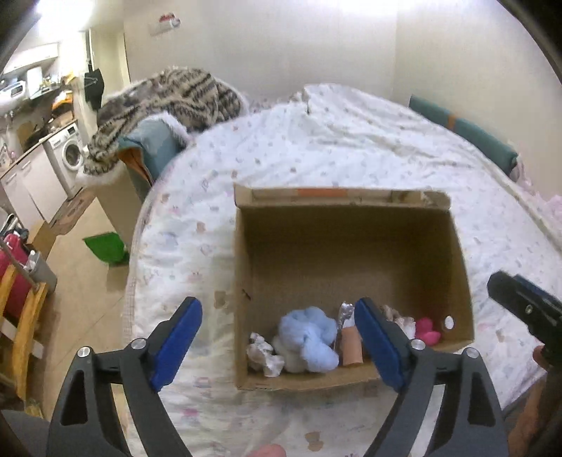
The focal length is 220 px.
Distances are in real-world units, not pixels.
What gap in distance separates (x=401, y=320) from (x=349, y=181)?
40.4cm

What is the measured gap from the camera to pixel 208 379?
0.216m

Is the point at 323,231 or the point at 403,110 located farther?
the point at 403,110

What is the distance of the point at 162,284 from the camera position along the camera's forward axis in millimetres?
301

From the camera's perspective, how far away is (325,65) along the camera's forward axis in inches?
45.92

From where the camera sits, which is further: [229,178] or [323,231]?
[229,178]

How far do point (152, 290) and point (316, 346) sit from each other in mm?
255

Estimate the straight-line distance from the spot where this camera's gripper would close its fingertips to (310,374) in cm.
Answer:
13.5

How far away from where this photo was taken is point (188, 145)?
0.561 meters

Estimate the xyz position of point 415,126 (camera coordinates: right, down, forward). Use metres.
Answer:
(0.729, -0.601, 0.872)

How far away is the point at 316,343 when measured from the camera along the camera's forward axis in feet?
0.637

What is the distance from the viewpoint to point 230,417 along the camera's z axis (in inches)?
7.40

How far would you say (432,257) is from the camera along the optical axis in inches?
10.61

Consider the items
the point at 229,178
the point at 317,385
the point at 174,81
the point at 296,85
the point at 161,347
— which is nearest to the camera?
the point at 161,347

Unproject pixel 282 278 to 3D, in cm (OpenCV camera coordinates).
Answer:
(0.6, 5.5, 29.8)

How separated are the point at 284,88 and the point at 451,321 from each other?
5.334 ft

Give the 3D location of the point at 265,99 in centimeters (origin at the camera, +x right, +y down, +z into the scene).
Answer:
(-9.5, -101.1, 133.7)

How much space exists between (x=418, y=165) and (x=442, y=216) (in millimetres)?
548

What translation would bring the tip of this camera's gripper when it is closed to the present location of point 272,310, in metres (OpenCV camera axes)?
(-0.008, 0.061, 0.149)

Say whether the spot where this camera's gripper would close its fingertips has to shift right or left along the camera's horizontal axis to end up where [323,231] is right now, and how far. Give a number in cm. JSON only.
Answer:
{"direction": "right", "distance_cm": 6.0}

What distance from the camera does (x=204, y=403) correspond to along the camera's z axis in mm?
196

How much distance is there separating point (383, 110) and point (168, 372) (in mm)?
1344

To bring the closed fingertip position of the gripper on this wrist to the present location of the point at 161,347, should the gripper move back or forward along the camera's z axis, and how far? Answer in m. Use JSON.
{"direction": "back", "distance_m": 0.063}

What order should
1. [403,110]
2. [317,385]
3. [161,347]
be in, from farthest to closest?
[403,110]
[317,385]
[161,347]

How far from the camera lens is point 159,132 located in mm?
442

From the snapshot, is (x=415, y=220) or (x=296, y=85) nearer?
(x=415, y=220)

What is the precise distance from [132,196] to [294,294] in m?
0.646
